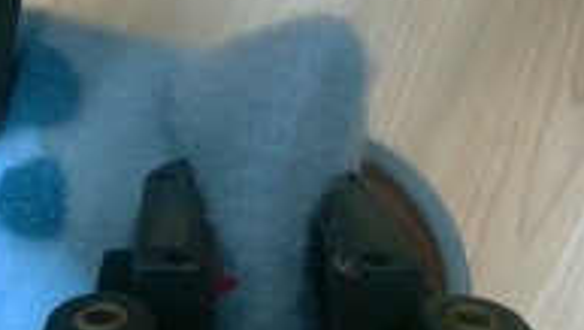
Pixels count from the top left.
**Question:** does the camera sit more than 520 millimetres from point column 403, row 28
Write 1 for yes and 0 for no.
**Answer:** 0

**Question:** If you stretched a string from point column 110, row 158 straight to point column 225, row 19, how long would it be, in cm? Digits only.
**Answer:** 17.4

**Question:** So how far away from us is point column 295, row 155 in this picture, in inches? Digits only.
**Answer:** 3.4

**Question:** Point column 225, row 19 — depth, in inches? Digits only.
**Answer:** 10.3

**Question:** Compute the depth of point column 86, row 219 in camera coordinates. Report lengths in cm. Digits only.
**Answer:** 9.6

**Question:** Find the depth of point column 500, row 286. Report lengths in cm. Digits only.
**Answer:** 21.6

